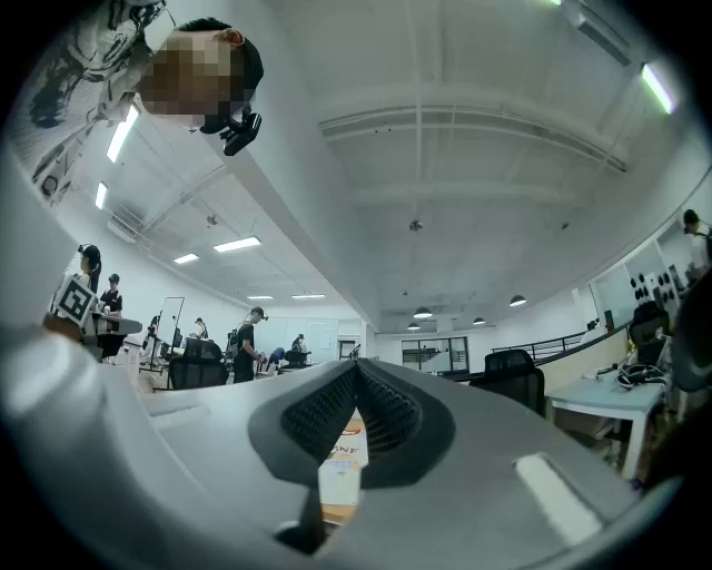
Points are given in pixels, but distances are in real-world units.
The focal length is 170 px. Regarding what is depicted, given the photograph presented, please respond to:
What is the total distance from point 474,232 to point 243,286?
7967 millimetres

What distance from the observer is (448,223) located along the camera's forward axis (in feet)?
10.153

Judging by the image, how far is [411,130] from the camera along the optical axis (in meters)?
1.685

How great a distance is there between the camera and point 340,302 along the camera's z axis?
621.9cm

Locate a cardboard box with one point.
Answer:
(345,444)

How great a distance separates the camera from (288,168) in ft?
3.727

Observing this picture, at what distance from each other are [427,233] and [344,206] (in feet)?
6.360

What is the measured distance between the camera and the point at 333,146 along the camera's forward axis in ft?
6.317

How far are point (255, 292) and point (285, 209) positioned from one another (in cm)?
611.4

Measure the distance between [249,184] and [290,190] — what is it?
0.327 meters

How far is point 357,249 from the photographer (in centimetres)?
334.3

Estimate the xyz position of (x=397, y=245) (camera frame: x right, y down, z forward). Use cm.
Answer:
(97.0, -75.9, 382.6)

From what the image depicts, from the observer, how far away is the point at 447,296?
6137 mm

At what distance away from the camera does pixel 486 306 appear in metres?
6.687

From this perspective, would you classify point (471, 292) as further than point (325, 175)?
Yes

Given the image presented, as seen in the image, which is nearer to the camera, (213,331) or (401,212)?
(401,212)

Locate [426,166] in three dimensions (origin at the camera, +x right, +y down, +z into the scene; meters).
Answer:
(1.047, -1.658, 2.129)

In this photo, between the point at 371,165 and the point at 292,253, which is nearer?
the point at 371,165
